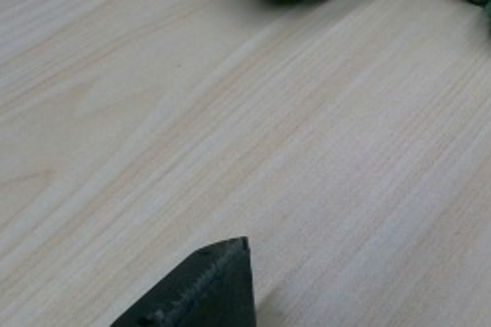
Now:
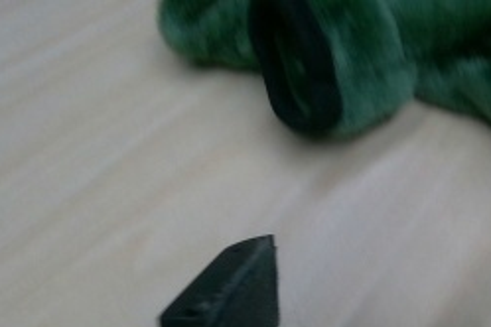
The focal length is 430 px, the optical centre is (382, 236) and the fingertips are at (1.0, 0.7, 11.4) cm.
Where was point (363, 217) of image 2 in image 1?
[317, 68]
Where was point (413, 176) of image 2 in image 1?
[372, 33]
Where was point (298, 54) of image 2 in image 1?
out of view
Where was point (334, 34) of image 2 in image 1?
out of view
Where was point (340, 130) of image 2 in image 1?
out of view
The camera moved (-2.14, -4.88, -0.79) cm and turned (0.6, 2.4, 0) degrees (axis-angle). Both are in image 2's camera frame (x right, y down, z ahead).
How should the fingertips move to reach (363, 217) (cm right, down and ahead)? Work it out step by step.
Same point in image 1: (317, 68)
Lens distortion: small
Without the rotation = (317, 68) rotated by (-0.6, -2.4, 0) degrees = (299, 72)
Shift in y = 72 - 217 = -145 px
Pixels from centre = 72 - 236 = -164 px
Depth = (focal length * move down - pixels from centre * move ahead) / shift = (430 * (-4.88) - (-164) * (-0.79)) / (-145) = (-2098.4 - 129.56) / (-145) = -2227.96 / (-145) = 15.4 cm
Right of the camera = (x - centre x) * depth / focal length = (363 - 382) * 15.4 / 430 = -0.7 cm
Down from the camera = (y - centre y) * depth / focal length = (217 - 236) * 15.4 / 430 = -0.7 cm
From the fingertips = (right, down, depth) - fingertips = (-0.7, -0.7, 15.4) - (1.0, 0.7, 11.4) = (-1.7, -1.4, 4.0) cm
Would the fingertips close on that exact spot? no
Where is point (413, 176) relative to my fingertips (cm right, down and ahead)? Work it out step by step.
Same point in image 1: (372, 33)
Lens distortion: small
Without the rotation = (372, 33) rotated by (-0.6, -2.4, 0) degrees = (354, 38)
Shift in y = 38 - 176 = -138 px
Pixels from centre = 38 - 236 = -198 px
Depth = (focal length * move down - pixels from centre * move ahead) / shift = (430 * (-4.88) - (-198) * (-0.79)) / (-138) = (-2098.4 - 156.42) / (-138) = -2254.82 / (-138) = 16.3 cm
Right of the camera = (x - centre x) * depth / focal length = (413 - 382) * 16.3 / 430 = 1.2 cm
Down from the camera = (y - centre y) * depth / focal length = (176 - 236) * 16.3 / 430 = -2.3 cm
From the fingertips = (right, down, depth) - fingertips = (1.2, -2.3, 16.3) - (1.0, 0.7, 11.4) = (0.2, -3.0, 4.9) cm
Would the fingertips close on that exact spot? no
